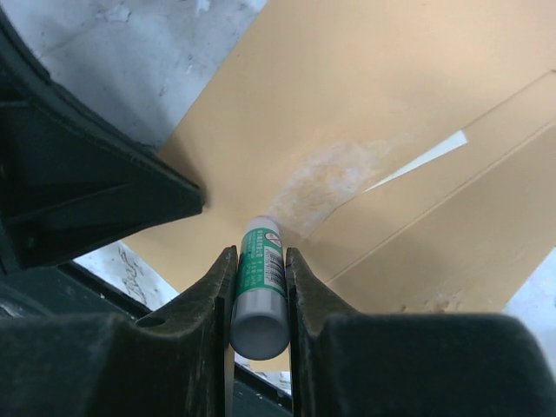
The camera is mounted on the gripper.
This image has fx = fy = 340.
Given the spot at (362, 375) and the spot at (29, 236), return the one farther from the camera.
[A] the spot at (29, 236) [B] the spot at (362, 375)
[A] the spot at (29, 236)
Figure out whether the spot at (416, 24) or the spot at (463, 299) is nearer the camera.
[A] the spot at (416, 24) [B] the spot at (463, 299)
[A] the spot at (416, 24)
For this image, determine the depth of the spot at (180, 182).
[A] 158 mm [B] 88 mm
[A] 158 mm
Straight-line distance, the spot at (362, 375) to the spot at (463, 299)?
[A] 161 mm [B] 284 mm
[A] 161 mm
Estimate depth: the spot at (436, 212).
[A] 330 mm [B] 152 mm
[B] 152 mm
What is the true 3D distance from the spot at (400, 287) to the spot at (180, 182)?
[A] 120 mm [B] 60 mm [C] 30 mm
[A] 120 mm
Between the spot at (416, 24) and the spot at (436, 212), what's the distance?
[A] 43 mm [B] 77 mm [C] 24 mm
[B] 77 mm
